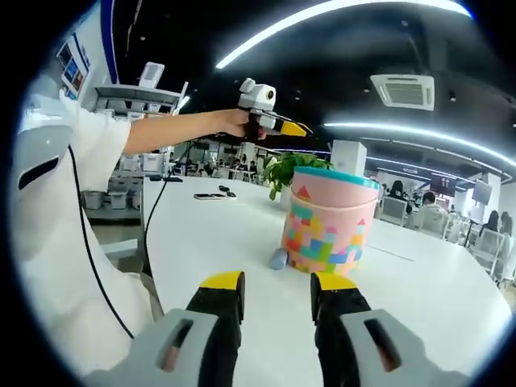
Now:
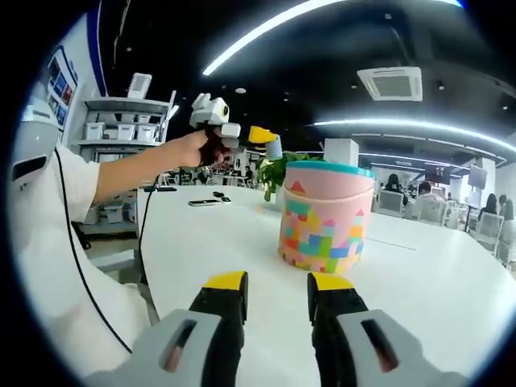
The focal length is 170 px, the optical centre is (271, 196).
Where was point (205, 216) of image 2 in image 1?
[210, 210]
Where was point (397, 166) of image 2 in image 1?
[404, 173]
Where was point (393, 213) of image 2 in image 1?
[395, 220]
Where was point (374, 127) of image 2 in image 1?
[383, 133]
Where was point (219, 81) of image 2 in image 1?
[232, 75]
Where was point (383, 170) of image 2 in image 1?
[389, 176]
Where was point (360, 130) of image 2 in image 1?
[370, 134]
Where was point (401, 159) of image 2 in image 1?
[408, 166]
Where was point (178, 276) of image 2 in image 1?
[182, 270]
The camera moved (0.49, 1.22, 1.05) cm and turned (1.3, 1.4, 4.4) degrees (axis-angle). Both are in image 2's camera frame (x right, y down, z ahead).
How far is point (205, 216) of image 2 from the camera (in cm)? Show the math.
Match in image 1: (210, 210)
Lens distortion: small
Corrected for the turn = (210, 210) rotated by (-1.3, -1.4, -4.4) degrees = (207, 219)
Parallax in y = 219 − 216 = 3 px, too small to triangulate
Depth ≈ 60.3 cm
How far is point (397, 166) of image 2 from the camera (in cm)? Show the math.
Match in image 1: (404, 173)
Lens distortion: too large to triangulate
Depth ≈ 480.9 cm
